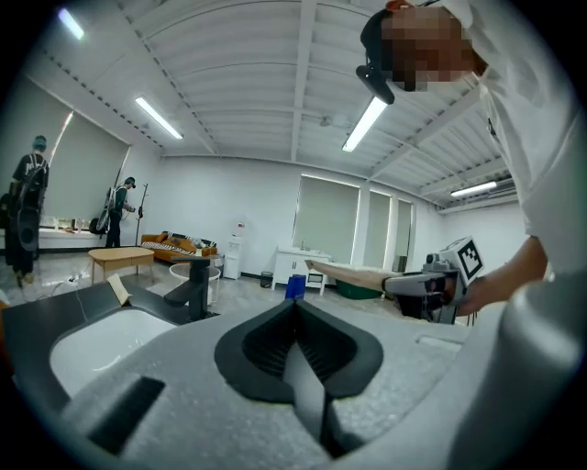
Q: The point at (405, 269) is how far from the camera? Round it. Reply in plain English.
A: It's about 11ft away.
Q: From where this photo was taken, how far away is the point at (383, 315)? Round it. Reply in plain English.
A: Depth: 6ft.
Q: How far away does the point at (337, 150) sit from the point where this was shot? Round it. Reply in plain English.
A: Close to 8ft.
